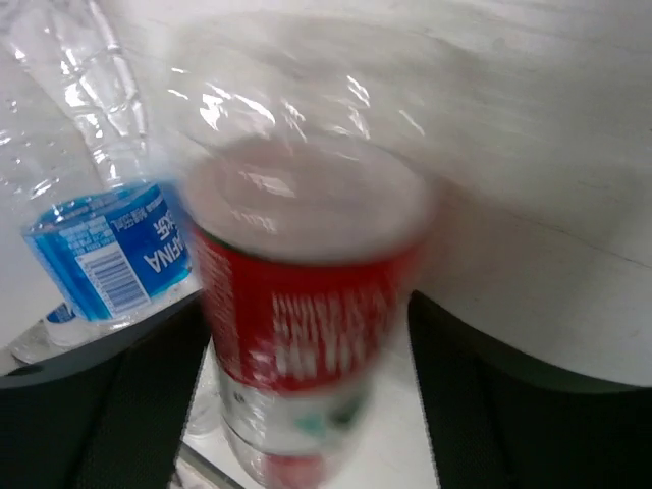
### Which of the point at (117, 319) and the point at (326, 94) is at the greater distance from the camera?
The point at (117, 319)

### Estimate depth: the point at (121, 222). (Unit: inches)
About 6.2 inches

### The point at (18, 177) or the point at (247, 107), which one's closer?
The point at (247, 107)

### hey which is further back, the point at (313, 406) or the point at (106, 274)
The point at (106, 274)

